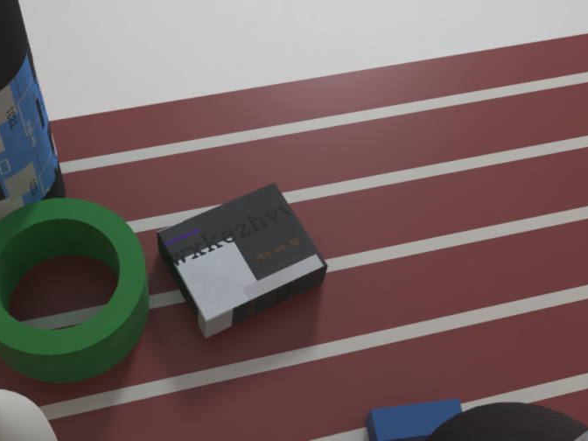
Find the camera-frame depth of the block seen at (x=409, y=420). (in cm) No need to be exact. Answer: From where the picture was taken, the block seen at (x=409, y=420) is about 51 cm away.
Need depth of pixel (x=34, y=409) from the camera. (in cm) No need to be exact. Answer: Pixel (x=34, y=409) is at a depth of 37 cm.
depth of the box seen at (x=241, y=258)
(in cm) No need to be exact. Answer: Along the camera's viewing axis, the box seen at (x=241, y=258) is 55 cm out.
